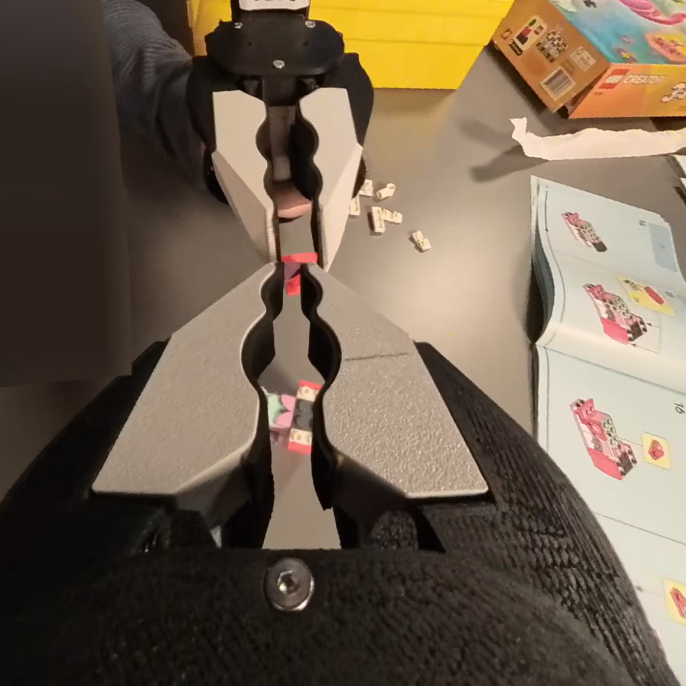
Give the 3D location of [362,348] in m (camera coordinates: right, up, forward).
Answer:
(0.003, -0.001, 0.096)

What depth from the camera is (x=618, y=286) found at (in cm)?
33.2

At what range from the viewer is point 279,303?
5.00 inches

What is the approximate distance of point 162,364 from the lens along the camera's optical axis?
87mm

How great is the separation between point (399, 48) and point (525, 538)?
441 mm

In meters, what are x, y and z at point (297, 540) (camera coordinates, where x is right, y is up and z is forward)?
(-0.027, -0.101, 0.221)

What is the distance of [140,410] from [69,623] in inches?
1.41

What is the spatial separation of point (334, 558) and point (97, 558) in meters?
0.033

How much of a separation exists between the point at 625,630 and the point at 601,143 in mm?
498

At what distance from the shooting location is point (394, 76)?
403 millimetres

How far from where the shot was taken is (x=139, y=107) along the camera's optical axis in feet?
0.899

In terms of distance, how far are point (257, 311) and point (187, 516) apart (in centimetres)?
5.5

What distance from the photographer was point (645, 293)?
0.336 metres

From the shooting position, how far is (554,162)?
41.9cm

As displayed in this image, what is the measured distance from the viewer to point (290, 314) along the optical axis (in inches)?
10.86

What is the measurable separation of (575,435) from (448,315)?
0.107 m

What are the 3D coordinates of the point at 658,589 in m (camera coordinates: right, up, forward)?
(0.165, -0.129, 0.257)

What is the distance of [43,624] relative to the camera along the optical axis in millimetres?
46
